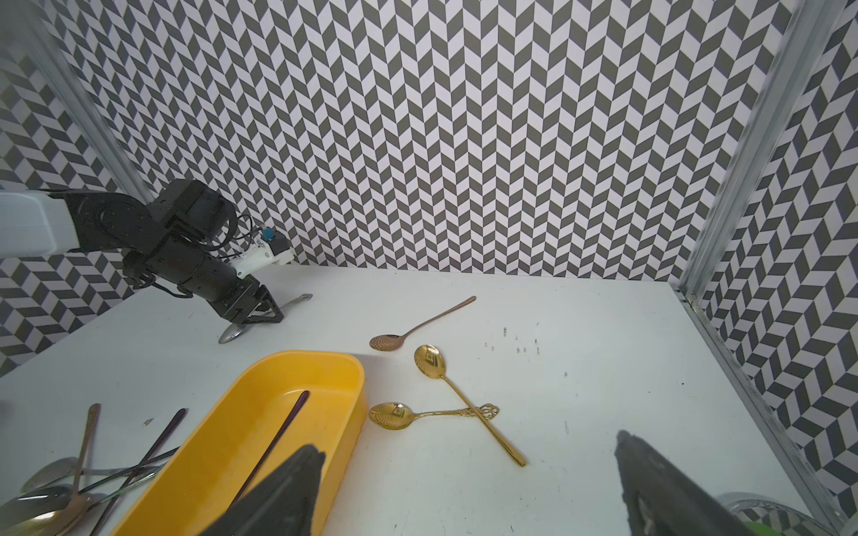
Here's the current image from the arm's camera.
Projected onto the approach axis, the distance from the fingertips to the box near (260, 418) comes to 207 mm.
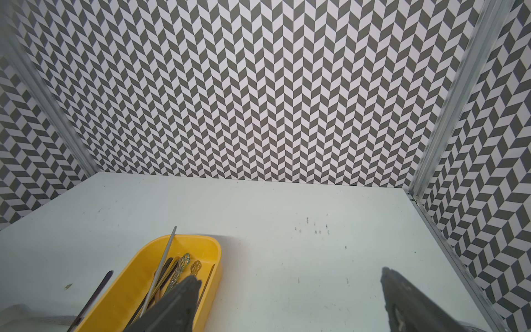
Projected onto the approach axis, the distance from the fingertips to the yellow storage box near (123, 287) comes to 146 mm.
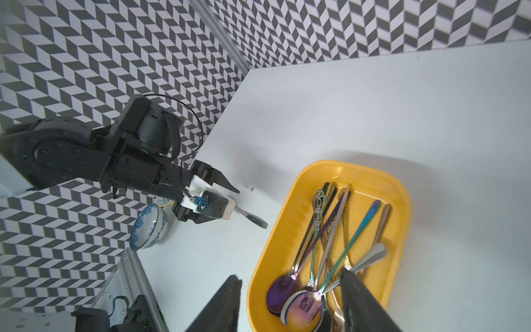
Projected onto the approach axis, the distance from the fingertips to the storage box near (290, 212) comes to 183 mm.
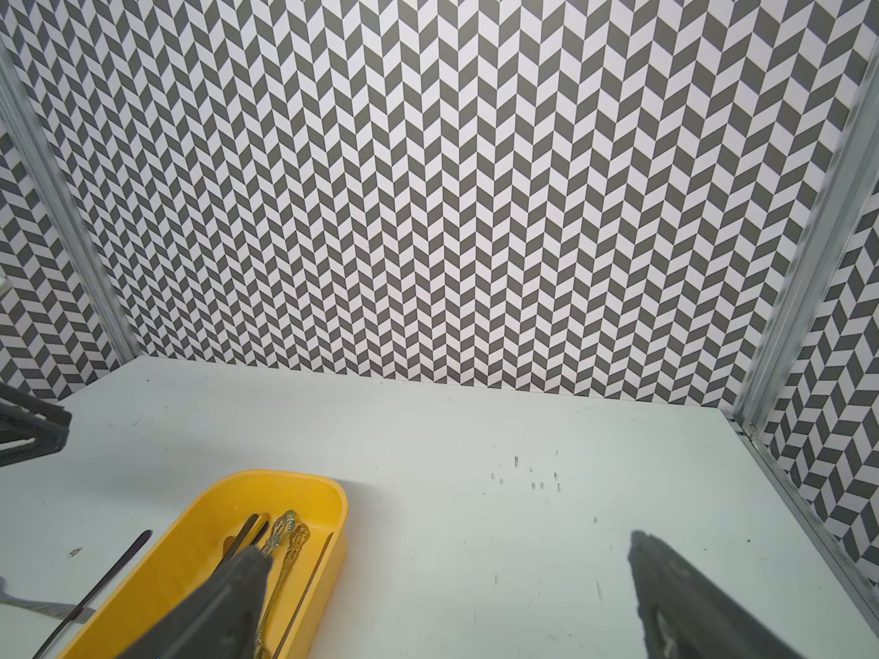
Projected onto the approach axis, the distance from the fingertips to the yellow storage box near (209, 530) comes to 205 mm.
